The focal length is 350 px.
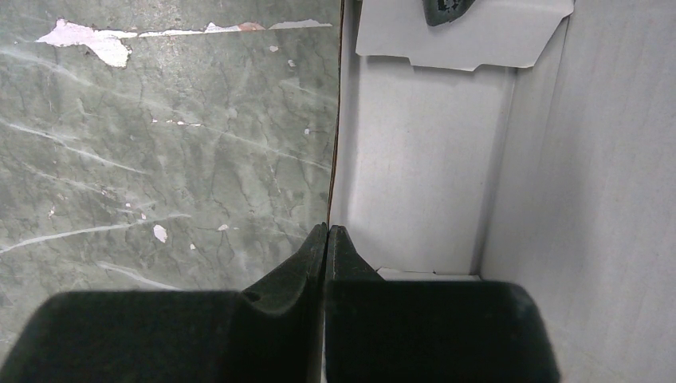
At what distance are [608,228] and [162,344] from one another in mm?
117

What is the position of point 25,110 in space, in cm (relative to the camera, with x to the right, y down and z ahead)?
(-13.2, -3.3, 14.1)

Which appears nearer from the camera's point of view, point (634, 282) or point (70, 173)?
point (634, 282)

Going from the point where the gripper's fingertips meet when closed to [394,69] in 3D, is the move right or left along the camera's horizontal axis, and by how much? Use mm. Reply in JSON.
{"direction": "right", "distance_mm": 27}

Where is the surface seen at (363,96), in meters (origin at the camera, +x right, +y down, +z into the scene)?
(0.008, -0.040, 0.148)

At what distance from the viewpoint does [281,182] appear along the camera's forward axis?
156 millimetres

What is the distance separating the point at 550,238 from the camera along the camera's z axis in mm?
124

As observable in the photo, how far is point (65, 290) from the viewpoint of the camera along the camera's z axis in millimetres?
161

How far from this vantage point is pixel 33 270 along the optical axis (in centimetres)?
15.8

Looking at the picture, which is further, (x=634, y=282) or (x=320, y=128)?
(x=320, y=128)

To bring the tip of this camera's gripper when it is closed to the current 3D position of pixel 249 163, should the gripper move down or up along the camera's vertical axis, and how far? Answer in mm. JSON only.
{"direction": "up", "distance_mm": 30}

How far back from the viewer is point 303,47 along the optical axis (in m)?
0.14

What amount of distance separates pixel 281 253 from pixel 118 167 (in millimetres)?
81

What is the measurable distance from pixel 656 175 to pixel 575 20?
63 millimetres

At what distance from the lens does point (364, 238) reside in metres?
0.16

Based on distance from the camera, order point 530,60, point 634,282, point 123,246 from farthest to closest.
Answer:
point 123,246
point 530,60
point 634,282

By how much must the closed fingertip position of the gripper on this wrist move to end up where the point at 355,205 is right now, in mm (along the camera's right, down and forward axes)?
(11, -11, 11)

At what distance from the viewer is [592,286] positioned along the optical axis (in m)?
0.10

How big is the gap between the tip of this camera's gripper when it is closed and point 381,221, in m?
0.03

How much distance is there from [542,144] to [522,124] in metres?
0.01

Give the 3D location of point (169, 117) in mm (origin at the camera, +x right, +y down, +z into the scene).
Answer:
(-74, -31, 146)

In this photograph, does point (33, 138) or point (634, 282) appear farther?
point (33, 138)

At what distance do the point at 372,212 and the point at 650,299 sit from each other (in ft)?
0.33

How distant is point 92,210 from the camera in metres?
0.15

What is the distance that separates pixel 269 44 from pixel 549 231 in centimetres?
13.0

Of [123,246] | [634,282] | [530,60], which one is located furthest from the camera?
[123,246]

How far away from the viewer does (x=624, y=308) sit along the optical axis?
0.09 meters
